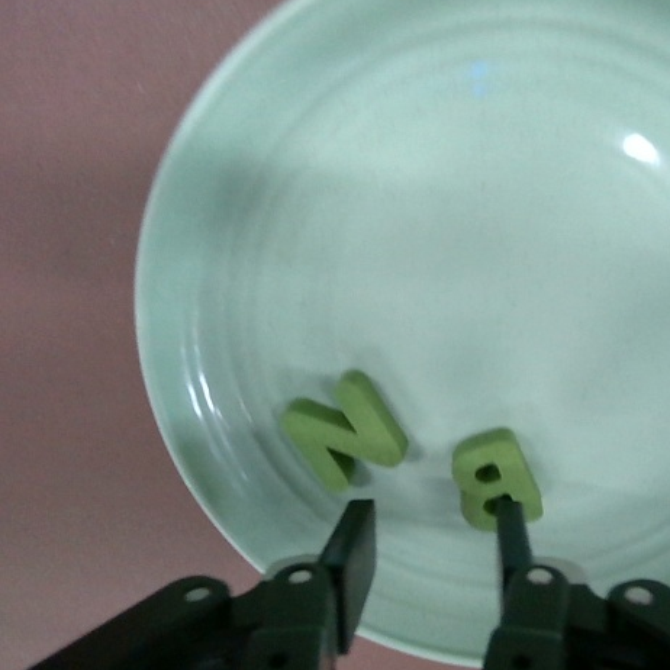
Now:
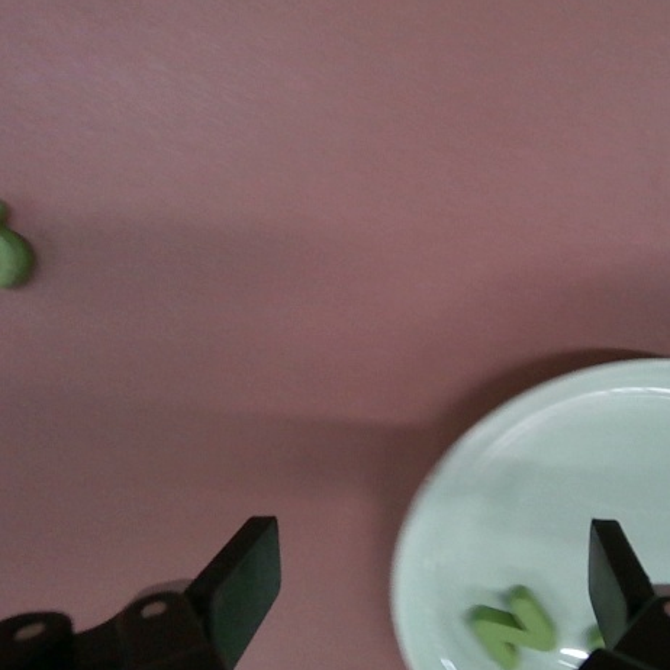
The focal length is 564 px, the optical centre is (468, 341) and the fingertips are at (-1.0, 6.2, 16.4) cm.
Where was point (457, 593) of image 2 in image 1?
[264, 377]
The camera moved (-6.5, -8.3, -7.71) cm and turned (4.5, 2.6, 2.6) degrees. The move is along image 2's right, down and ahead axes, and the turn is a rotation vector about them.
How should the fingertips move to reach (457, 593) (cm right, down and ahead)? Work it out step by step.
In image 1: (264, 377)
Lens distortion: small
Without the rotation = (264, 377) rotated by (-4.5, -2.6, -2.6) degrees = (236, 433)
Parallax in x = 236 - 457 = -221 px
Pixels from centre = 236 - 468 = -232 px
Depth = (focal length * move right - pixels from centre * move ahead) / parallax = (564 * (-6.5) - (-232) * (-7.71)) / (-221) = (-3666 - 1788.72) / (-221) = -5454.72 / (-221) = 24.7 cm
Right of the camera = (x - centre x) * depth / focal length = (457 - 468) * 24.7 / 564 = -0.5 cm
Down from the camera = (y - centre y) * depth / focal length = (593 - 341) * 24.7 / 564 = 11.0 cm
From the fingertips = (right, down, depth) - fingertips = (-0.5, 11.0, 24.7) - (-1.0, 6.2, 16.4) = (0.5, 4.8, 8.3) cm
Would closing now pinch that exact spot? no
